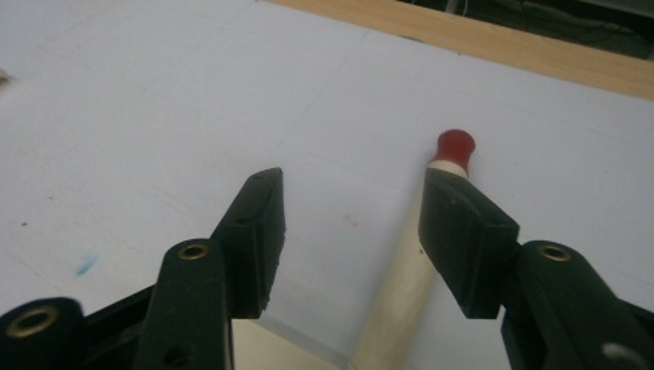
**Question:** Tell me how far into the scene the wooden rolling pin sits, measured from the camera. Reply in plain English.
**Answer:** Roughly 14.7 cm from the viewpoint.

